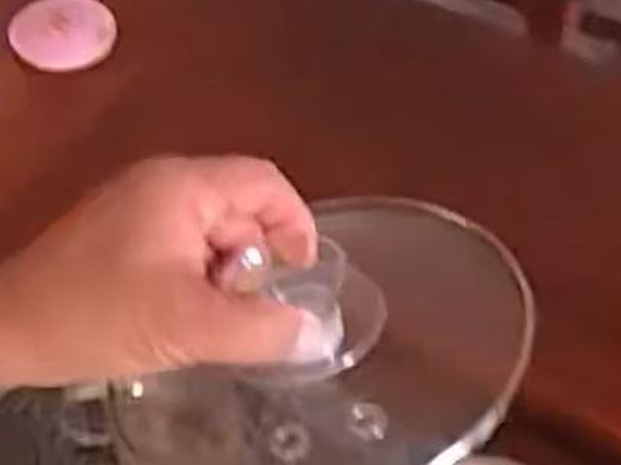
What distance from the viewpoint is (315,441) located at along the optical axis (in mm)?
680

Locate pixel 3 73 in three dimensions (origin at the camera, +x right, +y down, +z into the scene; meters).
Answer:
(-0.239, -0.124, 0.889)

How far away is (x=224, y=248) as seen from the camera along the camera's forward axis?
41.5 cm

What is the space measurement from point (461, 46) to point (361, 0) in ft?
0.302

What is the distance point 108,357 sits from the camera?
1.182 feet

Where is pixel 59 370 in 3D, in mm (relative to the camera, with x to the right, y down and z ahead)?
(-81, 44, 363)

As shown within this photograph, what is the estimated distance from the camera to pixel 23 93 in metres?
0.890

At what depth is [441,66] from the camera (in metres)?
0.981

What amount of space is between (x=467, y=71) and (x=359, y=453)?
16.34 inches

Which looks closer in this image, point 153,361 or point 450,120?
point 153,361

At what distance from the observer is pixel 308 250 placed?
0.415m

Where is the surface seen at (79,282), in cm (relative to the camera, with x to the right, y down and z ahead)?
(-7.5, 1.6, 36.8)

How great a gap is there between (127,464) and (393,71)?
17.81 inches

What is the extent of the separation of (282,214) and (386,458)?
305mm

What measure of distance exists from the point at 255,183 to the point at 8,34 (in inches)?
21.97

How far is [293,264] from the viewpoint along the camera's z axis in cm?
41.8

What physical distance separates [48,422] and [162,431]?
2.74 inches

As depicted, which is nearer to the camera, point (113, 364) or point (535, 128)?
point (113, 364)

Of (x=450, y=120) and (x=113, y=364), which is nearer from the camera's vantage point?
(x=113, y=364)

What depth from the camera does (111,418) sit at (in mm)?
684

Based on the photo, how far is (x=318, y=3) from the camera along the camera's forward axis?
980mm
